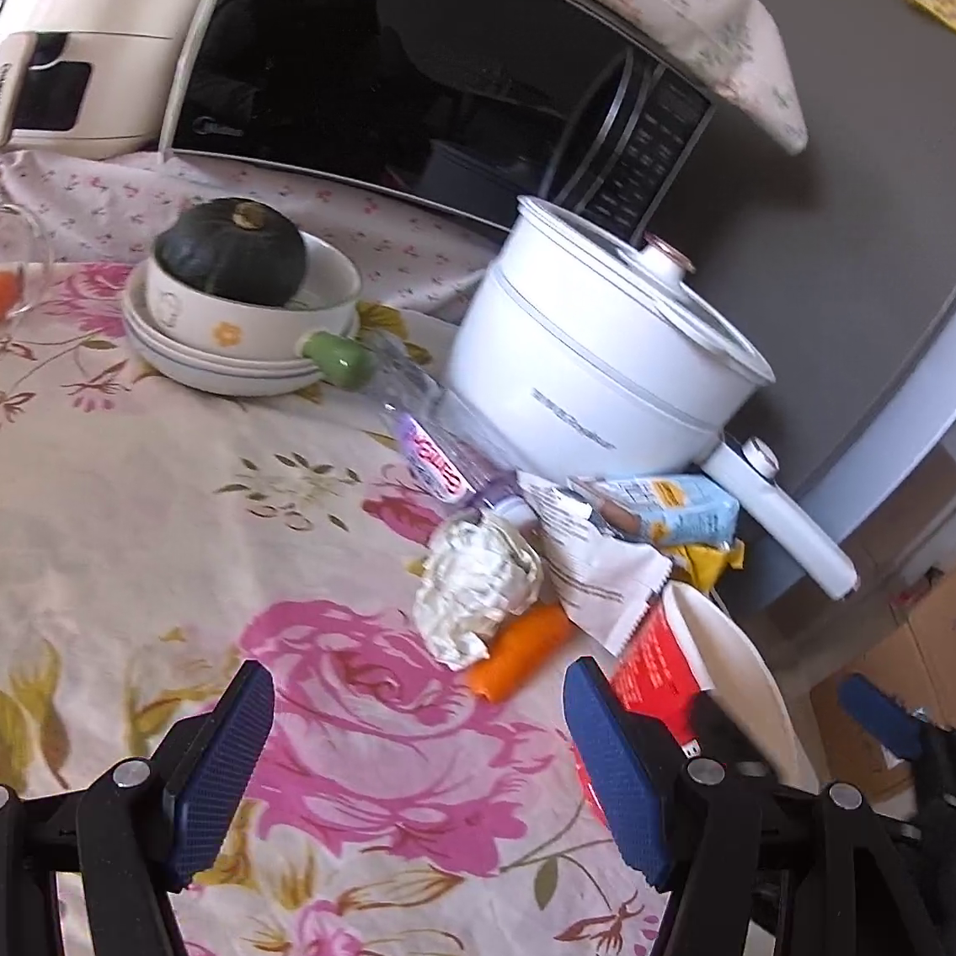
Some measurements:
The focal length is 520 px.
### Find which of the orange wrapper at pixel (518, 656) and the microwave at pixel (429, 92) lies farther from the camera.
The microwave.

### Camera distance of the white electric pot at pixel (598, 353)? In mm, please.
291 millimeters.

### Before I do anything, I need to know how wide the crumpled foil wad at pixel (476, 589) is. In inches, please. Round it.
3 inches.

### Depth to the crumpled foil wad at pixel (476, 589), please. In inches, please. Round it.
10 inches.

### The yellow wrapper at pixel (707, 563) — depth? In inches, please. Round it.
13 inches.

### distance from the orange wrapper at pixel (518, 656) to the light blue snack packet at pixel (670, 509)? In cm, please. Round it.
15 centimeters.

